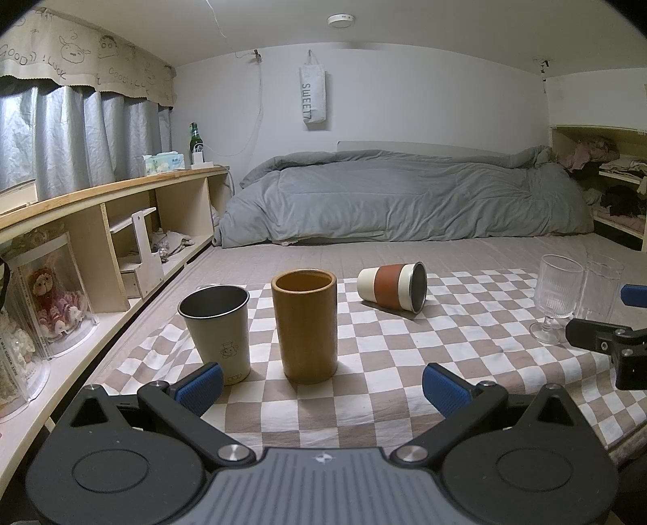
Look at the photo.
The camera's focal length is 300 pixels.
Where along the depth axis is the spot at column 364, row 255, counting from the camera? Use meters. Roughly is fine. It's about 1.01 m away.
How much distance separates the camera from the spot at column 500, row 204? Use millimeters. Approximately 1170 mm.
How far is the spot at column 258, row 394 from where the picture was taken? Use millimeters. 333 mm, roughly.
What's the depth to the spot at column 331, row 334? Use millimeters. Close to 336 mm.
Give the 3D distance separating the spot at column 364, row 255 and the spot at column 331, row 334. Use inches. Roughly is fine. Roughly 28 in in a straight line.
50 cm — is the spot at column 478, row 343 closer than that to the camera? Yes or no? Yes
